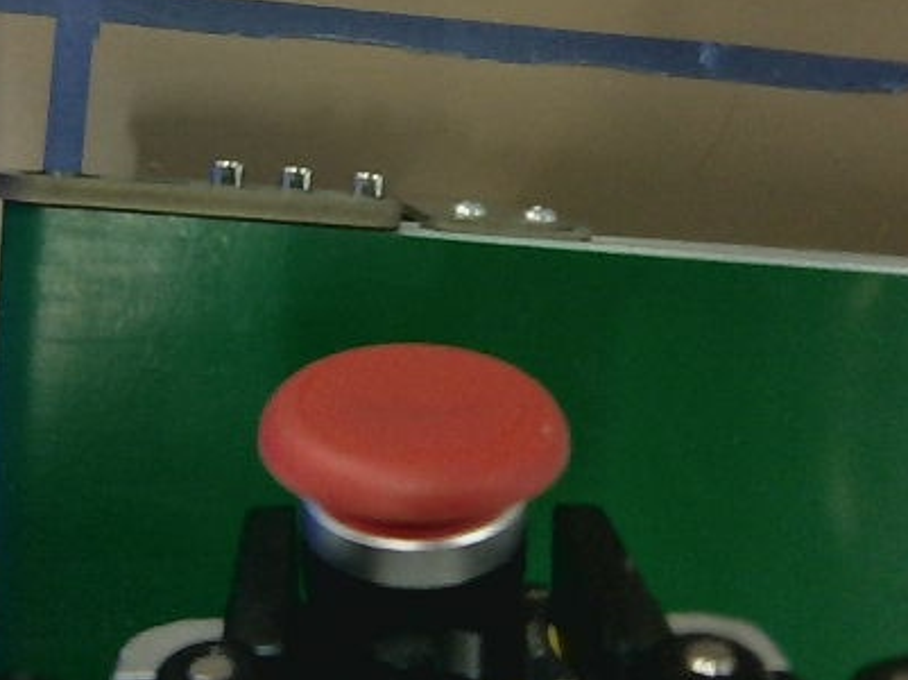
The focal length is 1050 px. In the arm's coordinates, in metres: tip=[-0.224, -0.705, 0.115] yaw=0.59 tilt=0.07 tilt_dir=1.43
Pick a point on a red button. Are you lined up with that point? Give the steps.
Red button: pixel (413, 440)
Where the gripper would land: (422, 570)
Error right in the picture ~ -0.003 m
Error up in the picture ~ 0.025 m
Picture right, in the arm's axes = (cos(yaw), sin(yaw)) = (cos(0.59), sin(0.59)) = (0.831, 0.556)
Picture up, in the arm's axes = (-sin(yaw), cos(yaw)) = (-0.556, 0.831)
Move = error right * picture right + error up * picture up = -0.003 * (0.831, 0.556) + 0.025 * (-0.556, 0.831) = (-0.016, 0.019) m
Goal = tip + move = (-0.224, -0.705) + (-0.016, 0.019) = (-0.240, -0.686) m
Length of the move = sqrt((-0.016)**2 + 0.019**2) = 0.025 m
Lined up (within 0.02 m)? 0.025 >= 0.02, so no
